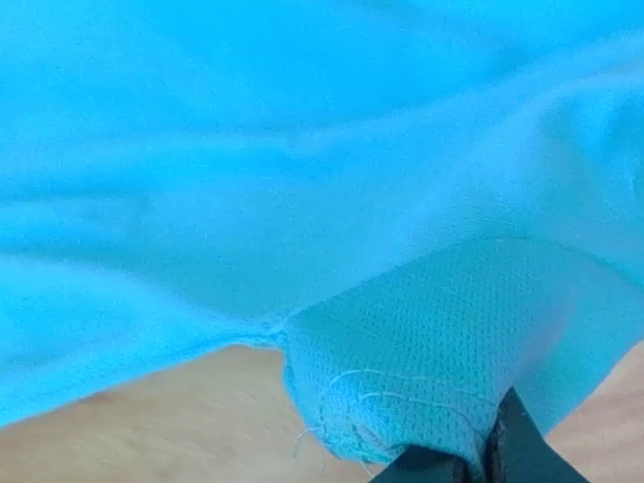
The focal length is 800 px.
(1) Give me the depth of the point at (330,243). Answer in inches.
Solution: Roughly 13.2 in from the viewpoint.
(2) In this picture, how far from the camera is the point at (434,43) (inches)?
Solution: Its depth is about 13.3 in.
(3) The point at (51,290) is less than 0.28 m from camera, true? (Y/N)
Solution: N
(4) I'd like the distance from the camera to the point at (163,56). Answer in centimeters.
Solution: That's 36.5 cm.
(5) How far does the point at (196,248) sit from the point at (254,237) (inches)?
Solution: About 1.0 in.
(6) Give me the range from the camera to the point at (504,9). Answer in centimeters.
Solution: That's 33.7 cm.
